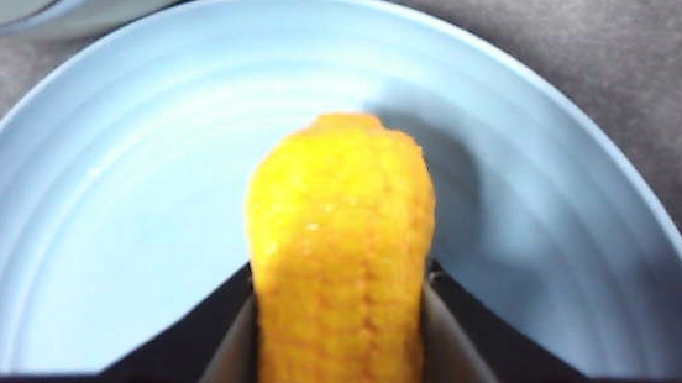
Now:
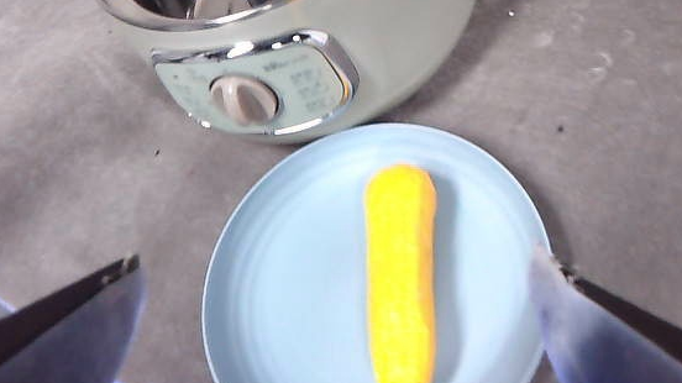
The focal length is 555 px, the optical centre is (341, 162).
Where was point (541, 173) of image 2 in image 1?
[674, 114]
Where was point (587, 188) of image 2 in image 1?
out of view
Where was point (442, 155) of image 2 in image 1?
[413, 74]
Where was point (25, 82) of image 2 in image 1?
out of view
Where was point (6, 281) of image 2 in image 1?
out of view
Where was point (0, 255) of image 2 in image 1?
out of view
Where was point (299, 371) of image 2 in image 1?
out of view
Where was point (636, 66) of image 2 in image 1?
out of view
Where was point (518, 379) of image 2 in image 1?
out of view
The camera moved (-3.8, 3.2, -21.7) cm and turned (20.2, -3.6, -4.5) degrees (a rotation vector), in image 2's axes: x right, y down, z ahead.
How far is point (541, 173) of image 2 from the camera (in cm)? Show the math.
Same point in image 1: (674, 114)
Lens distortion: small
Corrected for the turn = (674, 114) rotated by (-20.2, 3.6, 4.5) degrees = (734, 346)
Disparity in x = 734 - 541 = 193 px
Pixels from centre = 734 - 341 = 393 px
Depth = (focal length * move right - pixels from centre * move ahead) / disparity = (555 * (-3.8) - 393 * (-21.7)) / 193 = (-2109 - (-8528.1)) / 193 = 6419.1 / 193 = 33.3 cm
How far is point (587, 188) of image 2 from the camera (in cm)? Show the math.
Same point in image 1: out of view, so can't triangulate
Depth by eye: about 31.9 cm
